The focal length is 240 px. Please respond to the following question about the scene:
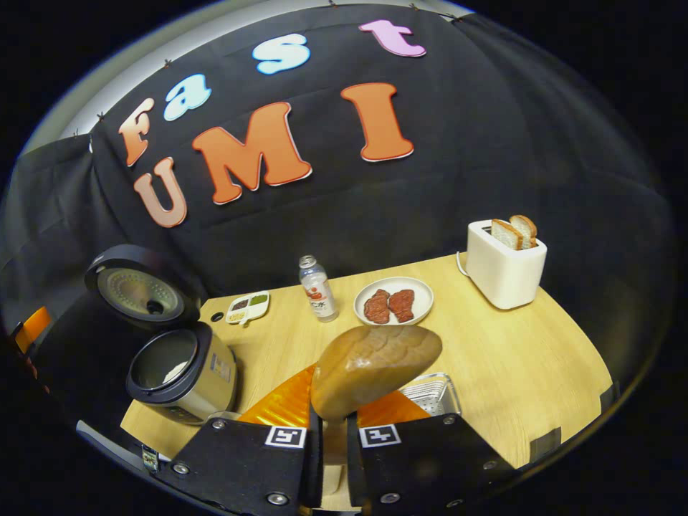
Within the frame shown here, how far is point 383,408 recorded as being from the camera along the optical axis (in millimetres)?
83

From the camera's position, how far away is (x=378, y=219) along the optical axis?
0.69 metres

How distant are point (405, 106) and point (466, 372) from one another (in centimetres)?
75.6

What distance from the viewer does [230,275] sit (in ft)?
2.68

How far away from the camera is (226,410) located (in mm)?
281

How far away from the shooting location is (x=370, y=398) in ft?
0.23

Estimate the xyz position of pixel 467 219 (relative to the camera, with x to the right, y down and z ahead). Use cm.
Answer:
(40.8, -14.4, 67.5)

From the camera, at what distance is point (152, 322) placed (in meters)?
0.34

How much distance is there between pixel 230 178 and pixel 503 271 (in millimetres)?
792

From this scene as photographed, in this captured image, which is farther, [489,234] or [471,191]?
[471,191]

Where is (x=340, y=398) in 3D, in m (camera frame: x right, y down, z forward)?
(0.000, 0.060, 0.073)

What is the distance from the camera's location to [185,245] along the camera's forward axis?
30.01 inches

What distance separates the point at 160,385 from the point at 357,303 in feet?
1.58

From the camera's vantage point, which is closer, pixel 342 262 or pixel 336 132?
pixel 336 132

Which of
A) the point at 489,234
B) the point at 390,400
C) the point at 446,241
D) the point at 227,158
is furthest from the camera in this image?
the point at 446,241

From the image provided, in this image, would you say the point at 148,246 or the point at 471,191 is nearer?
the point at 471,191

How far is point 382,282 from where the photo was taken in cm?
61.9

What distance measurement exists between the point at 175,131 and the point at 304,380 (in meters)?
0.93

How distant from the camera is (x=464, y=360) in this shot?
0.34m

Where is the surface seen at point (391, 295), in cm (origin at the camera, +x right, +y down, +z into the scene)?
(12.4, 11.0, 58.3)

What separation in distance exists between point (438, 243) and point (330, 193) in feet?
1.28

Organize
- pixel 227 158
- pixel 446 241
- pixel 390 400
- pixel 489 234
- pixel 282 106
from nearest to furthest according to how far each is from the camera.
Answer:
pixel 390 400 < pixel 489 234 < pixel 282 106 < pixel 227 158 < pixel 446 241

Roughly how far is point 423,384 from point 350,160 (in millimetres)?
637
